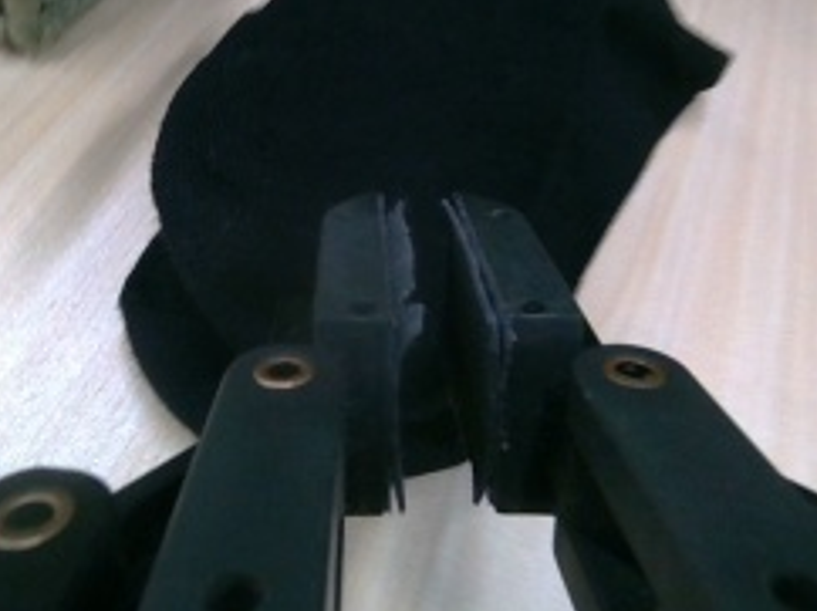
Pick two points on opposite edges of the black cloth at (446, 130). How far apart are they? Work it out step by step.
Physical size ≈ 9.9 cm
Opposite edges: (253, 14), (606, 226)
Apparent size = √((606 - 253)² + (226 - 14)²) = 412 px
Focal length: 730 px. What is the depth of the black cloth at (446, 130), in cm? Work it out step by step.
Distance = focal length × physical size / apparent size = 730 × 9.9 / 412 = 17.5 cm
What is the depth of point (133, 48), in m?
0.16
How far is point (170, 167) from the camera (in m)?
0.14
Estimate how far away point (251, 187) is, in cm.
12.6
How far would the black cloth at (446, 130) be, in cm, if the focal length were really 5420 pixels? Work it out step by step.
Distance = focal length × physical size / apparent size = 5420 × 9.9 / 412 = 130.2 cm
